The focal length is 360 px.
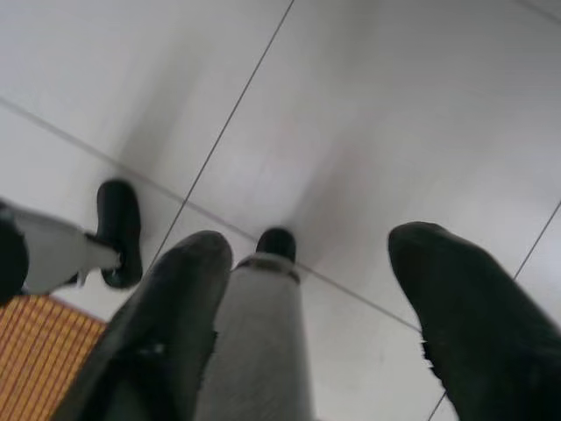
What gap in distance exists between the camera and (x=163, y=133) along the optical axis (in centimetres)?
61.8

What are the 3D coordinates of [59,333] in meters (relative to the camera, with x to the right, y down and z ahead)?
(-0.415, 0.239, 0.662)

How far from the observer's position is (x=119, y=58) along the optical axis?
613 mm

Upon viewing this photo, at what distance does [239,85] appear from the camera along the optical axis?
60.6 cm

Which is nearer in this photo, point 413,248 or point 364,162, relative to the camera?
point 413,248

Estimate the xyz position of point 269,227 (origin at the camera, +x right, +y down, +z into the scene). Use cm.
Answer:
(-2.0, 3.8, 62.0)

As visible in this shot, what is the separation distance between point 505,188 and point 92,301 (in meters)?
0.748

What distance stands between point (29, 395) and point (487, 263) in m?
0.853

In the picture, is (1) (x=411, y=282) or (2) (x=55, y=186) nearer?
(1) (x=411, y=282)

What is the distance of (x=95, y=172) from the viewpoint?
0.626m

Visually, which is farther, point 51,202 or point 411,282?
point 51,202

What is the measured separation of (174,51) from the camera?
60.7 centimetres

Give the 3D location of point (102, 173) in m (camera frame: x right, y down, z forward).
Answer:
(-0.316, -0.058, 0.626)

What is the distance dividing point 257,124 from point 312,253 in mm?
242

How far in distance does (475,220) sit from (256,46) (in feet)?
1.553

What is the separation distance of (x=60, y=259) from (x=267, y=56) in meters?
0.439

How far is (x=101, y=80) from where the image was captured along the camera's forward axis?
0.616 metres

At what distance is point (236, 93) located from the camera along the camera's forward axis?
1.993 ft

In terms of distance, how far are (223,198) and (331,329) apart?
0.298 metres

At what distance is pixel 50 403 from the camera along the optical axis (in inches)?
26.04

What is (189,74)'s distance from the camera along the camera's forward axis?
0.608m
